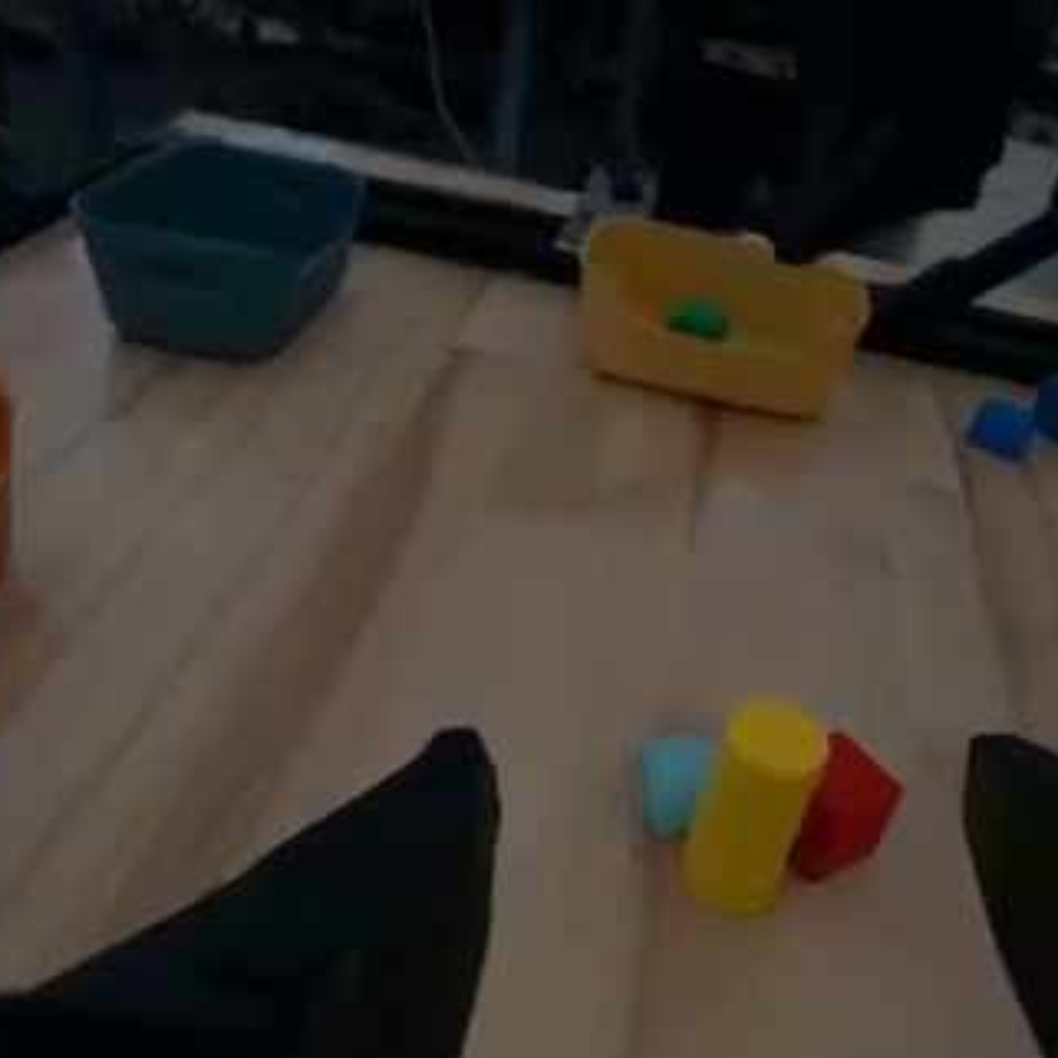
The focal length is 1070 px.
Is the horizontal gap from the red cube near (858, 792) to the left edge bigger than half the image width?
a: no
b: yes
b
If the picture were gradually cropped from its left side, which of the red cube near (858, 792) or the light blue block near (677, 763) would survive longer?
a: the red cube
b: the light blue block
a
To drag the green block near (697, 314) toward the middle of the image, which side of it do you hold, right or left?
a: left
b: right
a
With the camera turning leftward, would whatever is at the centre of the current view leave the shot earlier or later than the yellow cylinder near (769, 759)?
a: earlier
b: later
b
Moving straight from the camera at a steady speed, which of the green block near (697, 314) or the light blue block near (677, 763) would be reached later?
a: the green block
b: the light blue block
a
Would the yellow cylinder near (769, 759) be on the left or right hand side of a person facing the camera head-on?
a: left
b: right
a
